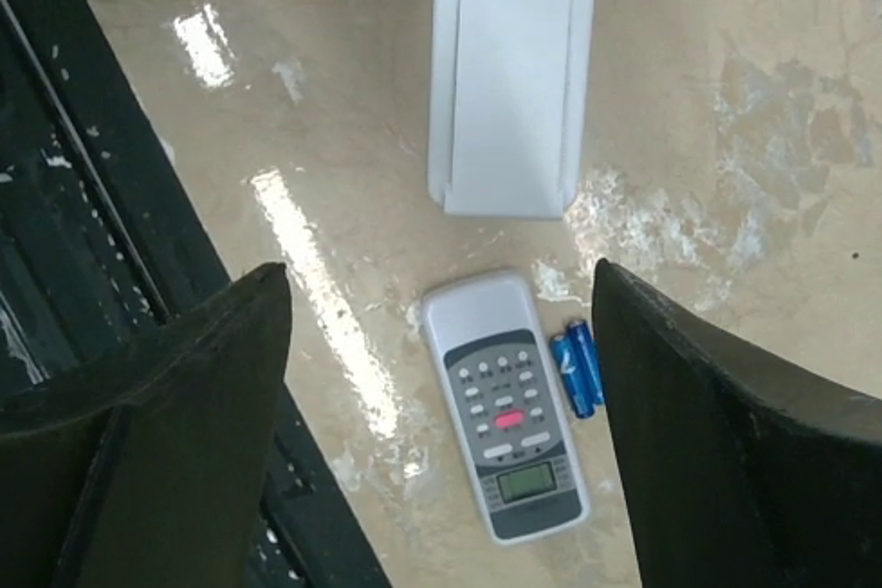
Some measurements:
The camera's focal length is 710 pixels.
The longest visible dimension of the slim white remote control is 133 millimetres.
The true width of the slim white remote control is 52 millimetres.
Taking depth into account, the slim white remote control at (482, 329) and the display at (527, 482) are 80 millimetres apart.
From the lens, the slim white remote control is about 336 millimetres away.
